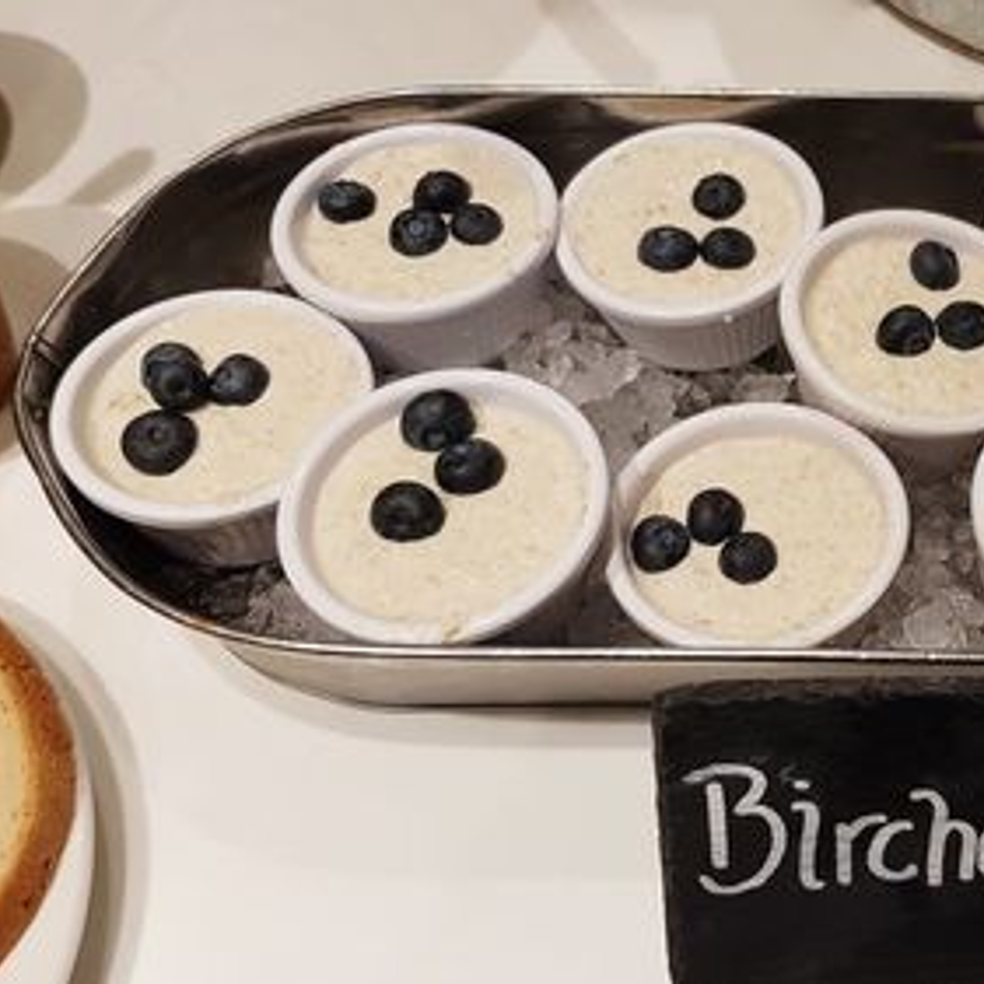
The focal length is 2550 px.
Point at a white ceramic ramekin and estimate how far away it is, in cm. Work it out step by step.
Position in the image: (509, 611)
Edges: (281, 544), (607, 477)
Apparent span = √((607 - 281)² + (544 - 477)²) = 333 px
True span ≈ 7.7 cm
Distance = focal length · true span / apparent span = 2550 · 7.7 / 333 = 59.0 cm
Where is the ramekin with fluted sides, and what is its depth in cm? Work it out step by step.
Position in the image: (477, 530)
Edges: (281, 555), (607, 481)
Apparent span = √((607 - 281)² + (555 - 481)²) = 334 px
True span ≈ 7.8 cm
Distance = focal length · true span / apparent span = 2550 · 7.8 / 334 = 59.6 cm
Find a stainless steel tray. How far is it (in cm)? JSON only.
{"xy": [859, 159], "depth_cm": 67.0}
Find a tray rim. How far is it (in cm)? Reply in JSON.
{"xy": [744, 660], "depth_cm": 55.1}
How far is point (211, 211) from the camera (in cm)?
65.0
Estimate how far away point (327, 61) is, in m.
0.728
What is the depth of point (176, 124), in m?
0.707
